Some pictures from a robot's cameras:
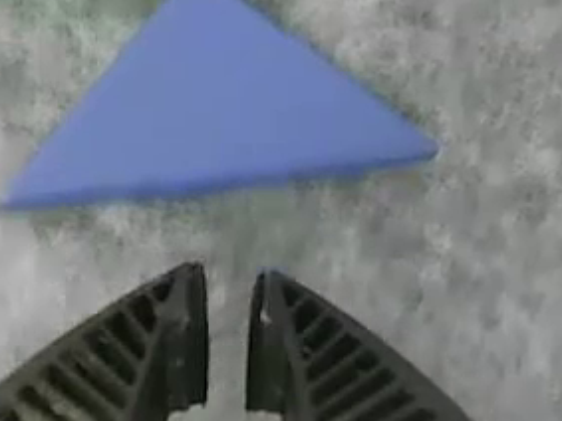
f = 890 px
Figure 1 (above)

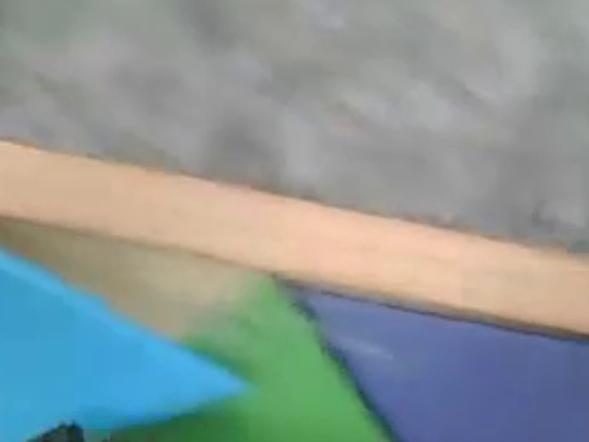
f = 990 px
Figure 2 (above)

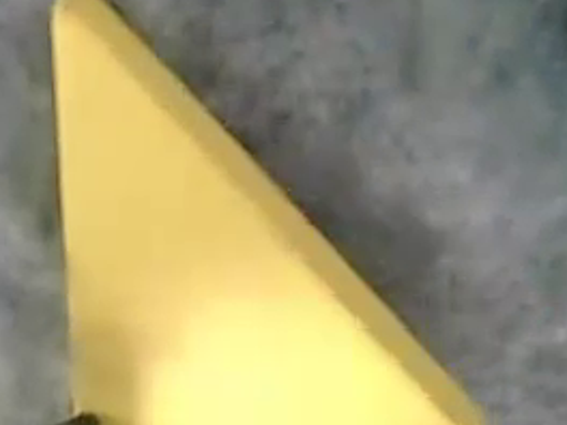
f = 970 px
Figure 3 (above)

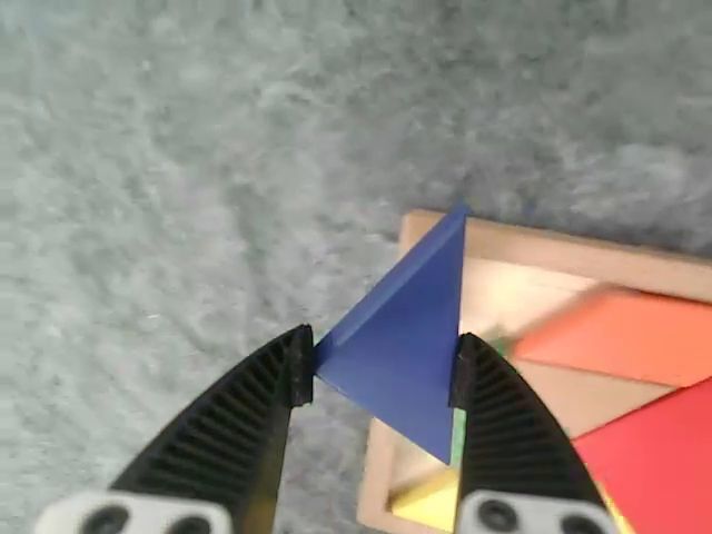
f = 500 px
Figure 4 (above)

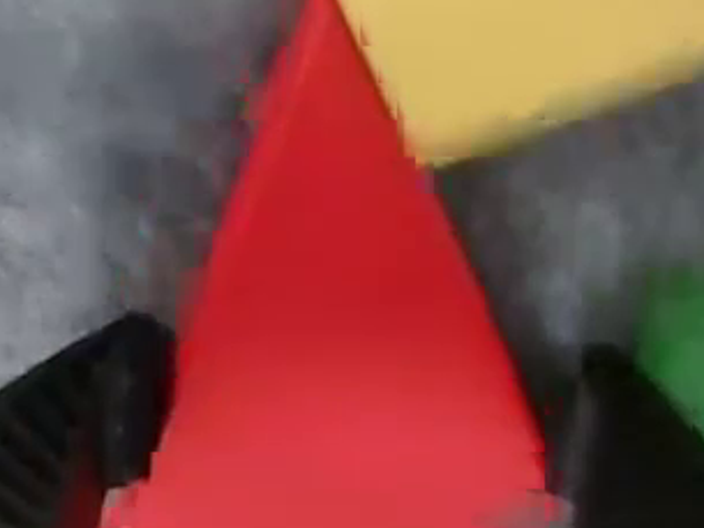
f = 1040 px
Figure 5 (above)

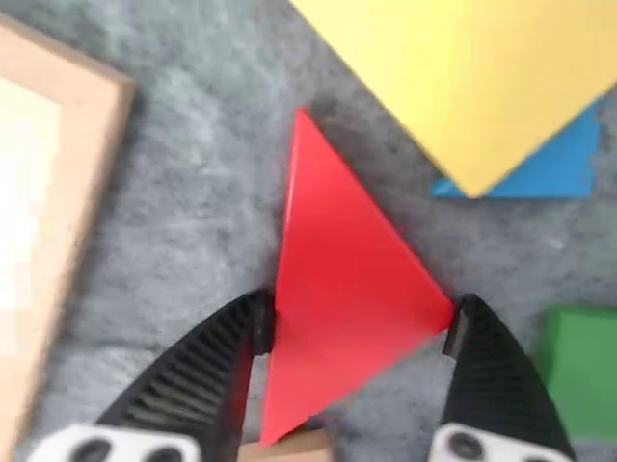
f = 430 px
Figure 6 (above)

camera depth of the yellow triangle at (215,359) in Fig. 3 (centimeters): 10.8
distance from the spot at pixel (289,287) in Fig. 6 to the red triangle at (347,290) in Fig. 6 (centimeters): 1.5
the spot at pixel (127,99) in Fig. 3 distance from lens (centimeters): 9.5
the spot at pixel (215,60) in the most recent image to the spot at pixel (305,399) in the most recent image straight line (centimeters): 9.0
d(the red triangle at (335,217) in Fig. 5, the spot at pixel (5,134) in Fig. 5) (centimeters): 3.5
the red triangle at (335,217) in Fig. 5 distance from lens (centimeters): 10.4
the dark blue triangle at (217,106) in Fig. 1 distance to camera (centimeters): 13.4
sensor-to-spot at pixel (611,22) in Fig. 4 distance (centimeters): 13.3
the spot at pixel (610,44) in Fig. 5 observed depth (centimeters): 9.0
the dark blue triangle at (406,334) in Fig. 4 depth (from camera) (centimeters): 12.1
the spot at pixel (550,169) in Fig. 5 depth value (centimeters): 11.2
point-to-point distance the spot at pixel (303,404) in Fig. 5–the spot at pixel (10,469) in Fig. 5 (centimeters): 3.3
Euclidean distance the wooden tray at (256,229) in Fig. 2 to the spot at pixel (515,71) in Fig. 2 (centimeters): 4.5
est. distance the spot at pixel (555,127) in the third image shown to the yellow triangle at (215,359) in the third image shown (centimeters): 4.3
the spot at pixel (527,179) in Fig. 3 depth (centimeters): 10.8
